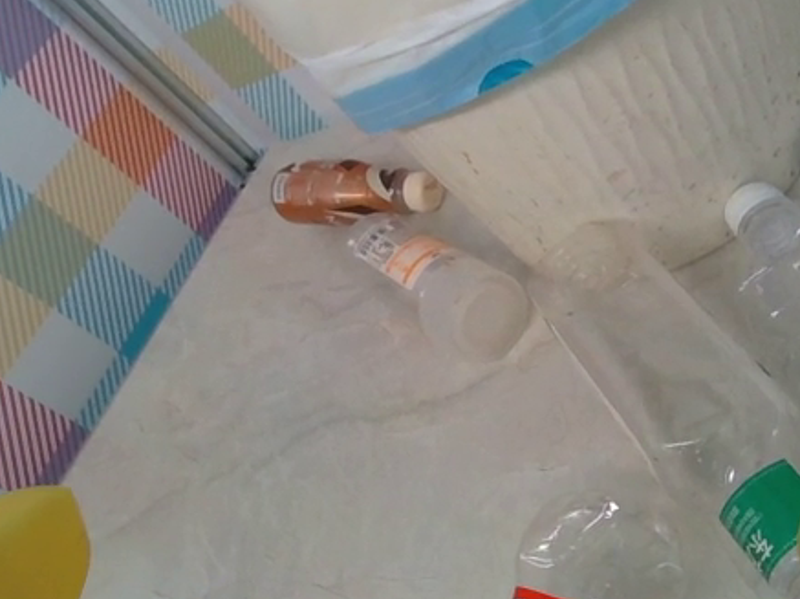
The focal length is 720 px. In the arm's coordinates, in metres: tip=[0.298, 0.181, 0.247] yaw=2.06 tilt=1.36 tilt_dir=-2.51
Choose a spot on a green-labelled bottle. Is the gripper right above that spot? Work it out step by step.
Green-labelled bottle: at (676, 392)
Spot straight below the gripper: below the image
Offset right in the image ≈ -0.012 m
Offset up in the image ≈ 0.173 m
Image right, in the arm's axes = (cos(yaw), sin(yaw)) = (cos(2.06), sin(2.06)) = (-0.470, 0.883)
Image up, in the arm's axes = (-sin(yaw), cos(yaw)) = (-0.883, -0.470)
Move = offset right · image right + offset up · image up = -0.012 · (-0.470, 0.883) + 0.173 · (-0.883, -0.470) = (-0.147, -0.092) m
New position = tip + move = (0.298, 0.181) + (-0.147, -0.092) = (0.151, 0.089) m
Distance to move = √((-0.147)² + (-0.092)²) = 0.173 m
Lined up (within 0.02 m)? 0.173 ≥ 0.02, so no
